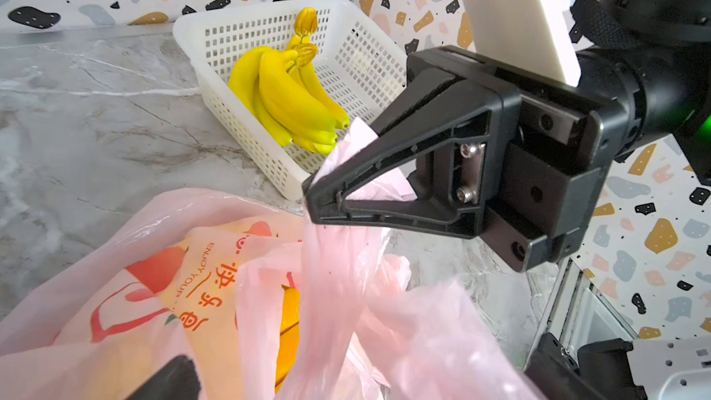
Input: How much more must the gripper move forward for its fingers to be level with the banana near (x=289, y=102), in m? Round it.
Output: ~0.35 m
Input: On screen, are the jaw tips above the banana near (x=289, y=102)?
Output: No
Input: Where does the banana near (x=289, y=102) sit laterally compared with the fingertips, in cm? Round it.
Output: Left 9 cm
